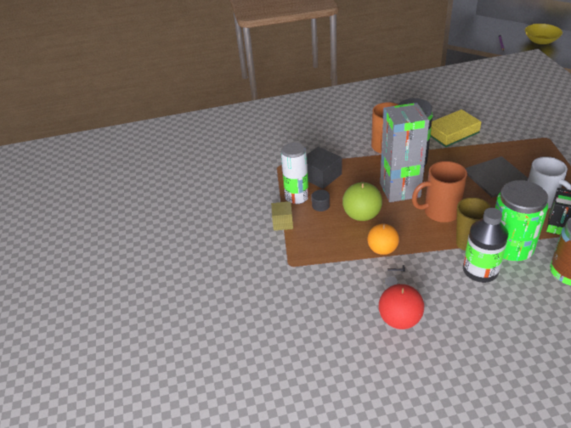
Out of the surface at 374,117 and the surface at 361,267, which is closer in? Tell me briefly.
The surface at 361,267 is the nearer one.
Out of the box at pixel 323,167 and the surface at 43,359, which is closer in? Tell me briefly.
The surface at 43,359 is the nearer one.
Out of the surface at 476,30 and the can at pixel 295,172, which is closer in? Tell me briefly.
The can at pixel 295,172 is the nearer one.
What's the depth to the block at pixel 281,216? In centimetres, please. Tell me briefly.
Around 117 cm.
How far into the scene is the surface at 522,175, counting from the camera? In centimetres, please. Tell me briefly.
I'd estimate 127 cm.
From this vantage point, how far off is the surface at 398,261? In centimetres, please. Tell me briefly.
Close to 111 cm.
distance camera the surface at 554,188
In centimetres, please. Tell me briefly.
I'd estimate 115 cm.
